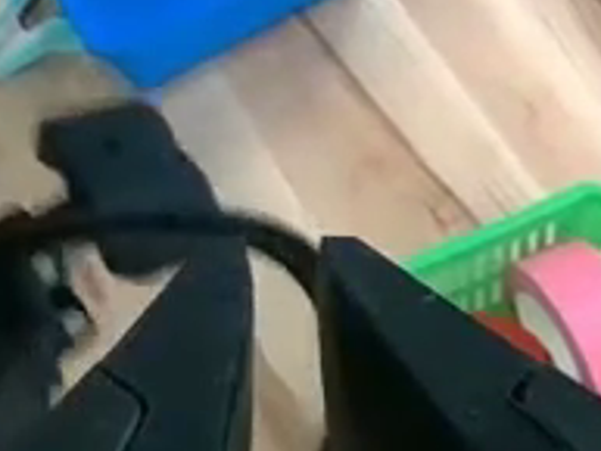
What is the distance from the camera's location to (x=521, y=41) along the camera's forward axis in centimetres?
45.7

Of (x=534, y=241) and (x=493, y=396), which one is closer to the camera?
(x=493, y=396)

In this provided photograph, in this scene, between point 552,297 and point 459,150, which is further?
point 459,150

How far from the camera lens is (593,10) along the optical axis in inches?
18.18

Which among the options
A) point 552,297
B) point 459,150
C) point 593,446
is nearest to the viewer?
point 593,446

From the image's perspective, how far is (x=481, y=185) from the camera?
43.2 cm

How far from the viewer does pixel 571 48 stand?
0.455m

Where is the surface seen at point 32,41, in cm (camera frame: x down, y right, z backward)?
(-8.6, -12.5, -46.1)

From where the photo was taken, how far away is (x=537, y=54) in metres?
0.455

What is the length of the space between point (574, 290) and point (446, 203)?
94 mm

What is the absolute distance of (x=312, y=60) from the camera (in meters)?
0.460

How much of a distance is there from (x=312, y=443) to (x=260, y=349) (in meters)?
0.041

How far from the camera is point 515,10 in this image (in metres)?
0.464

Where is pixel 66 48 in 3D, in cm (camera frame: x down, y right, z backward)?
(-8.4, -11.0, -46.7)

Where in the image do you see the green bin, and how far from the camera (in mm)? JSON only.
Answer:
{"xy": [534, 237], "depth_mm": 366}

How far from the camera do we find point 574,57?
0.453 metres

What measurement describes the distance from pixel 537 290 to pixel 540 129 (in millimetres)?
111

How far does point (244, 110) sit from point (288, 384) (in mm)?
124
